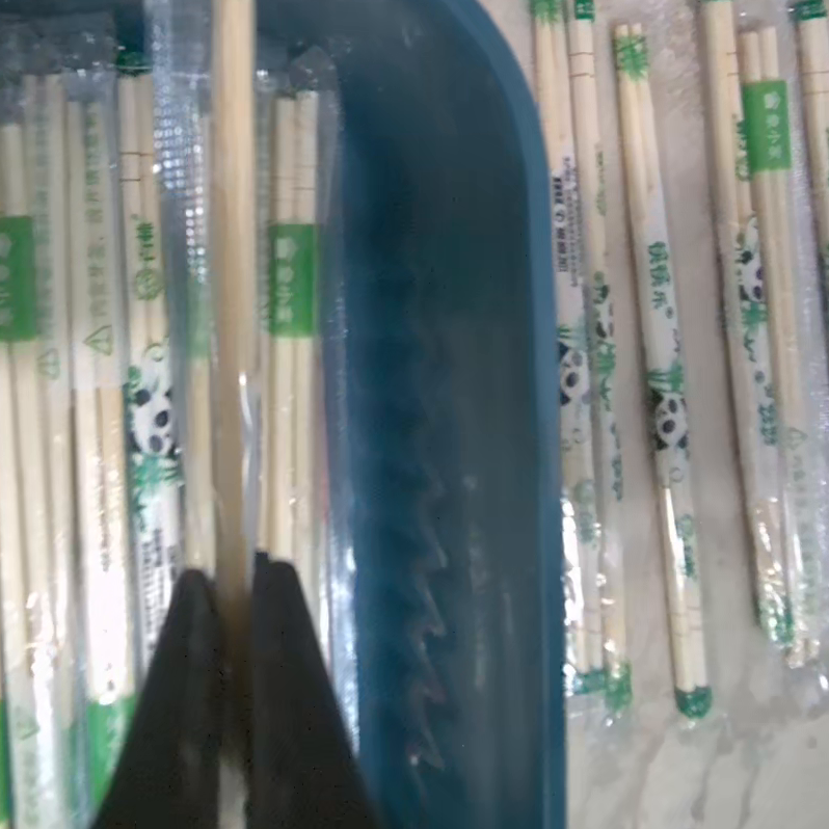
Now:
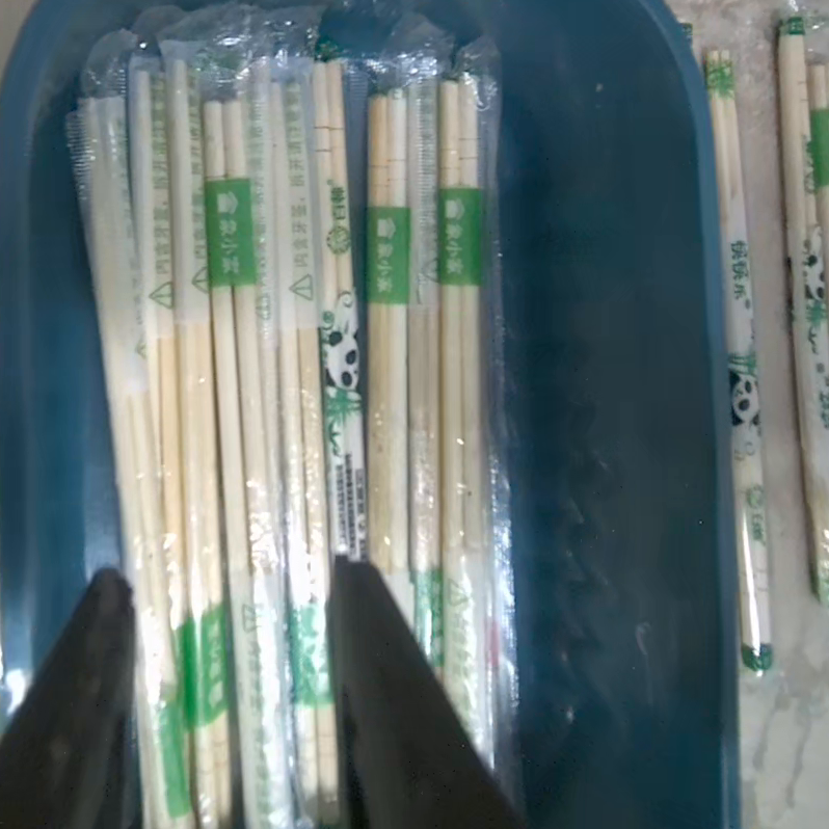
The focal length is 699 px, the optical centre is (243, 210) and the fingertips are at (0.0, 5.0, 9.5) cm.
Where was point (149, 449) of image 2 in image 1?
out of view
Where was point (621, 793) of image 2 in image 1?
out of view
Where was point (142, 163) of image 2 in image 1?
out of view
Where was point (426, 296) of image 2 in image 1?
[256, 347]
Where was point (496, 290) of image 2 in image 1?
[337, 338]
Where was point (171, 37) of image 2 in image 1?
out of view
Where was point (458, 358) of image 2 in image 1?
[290, 417]
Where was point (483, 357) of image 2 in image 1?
[319, 416]
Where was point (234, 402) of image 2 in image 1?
[11, 475]
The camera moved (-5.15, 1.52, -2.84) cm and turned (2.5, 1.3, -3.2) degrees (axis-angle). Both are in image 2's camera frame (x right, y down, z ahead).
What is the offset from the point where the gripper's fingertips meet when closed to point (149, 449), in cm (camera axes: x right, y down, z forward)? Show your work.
Match in image 1: out of view, so can't triangulate
Depth by eye ≈ 17.3 cm
Right of the camera ≈ -2.3 cm
Down from the camera ≈ 5.5 cm
Offset = (right, down, depth) − fingertips = (-2.3, 5.5, 17.3) − (0.0, 5.0, 9.5) = (-2.3, 0.5, 7.8) cm
Would closing now pinch that exact spot? no
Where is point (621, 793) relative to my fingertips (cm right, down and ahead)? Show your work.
Match in image 1: out of view, so can't triangulate
Depth by eye ≈ 17.8 cm
Right of the camera ≈ 9.7 cm
Down from the camera ≈ 14.0 cm
Offset = (right, down, depth) − fingertips = (9.7, 14.0, 17.8) − (0.0, 5.0, 9.5) = (9.7, 9.0, 8.3) cm
Would closing now pinch that exact spot? no
